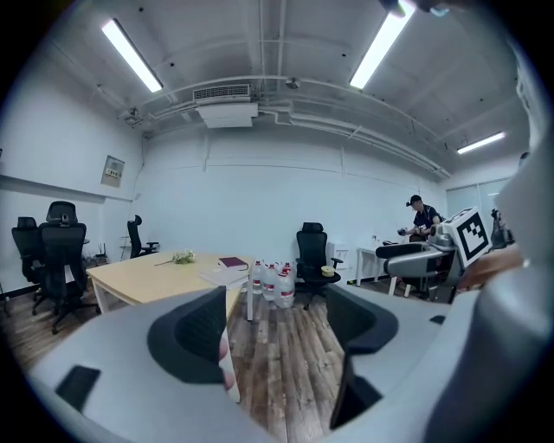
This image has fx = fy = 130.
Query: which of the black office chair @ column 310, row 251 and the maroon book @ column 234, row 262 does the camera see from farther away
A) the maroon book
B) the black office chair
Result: B
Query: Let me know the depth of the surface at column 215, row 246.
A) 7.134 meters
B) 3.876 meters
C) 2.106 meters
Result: C
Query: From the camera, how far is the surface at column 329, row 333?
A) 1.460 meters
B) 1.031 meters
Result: B
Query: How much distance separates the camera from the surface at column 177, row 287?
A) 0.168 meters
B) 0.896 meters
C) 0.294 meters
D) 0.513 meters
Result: D
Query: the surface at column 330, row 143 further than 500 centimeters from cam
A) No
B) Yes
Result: A
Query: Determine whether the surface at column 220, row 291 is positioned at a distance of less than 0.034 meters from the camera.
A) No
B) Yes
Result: A
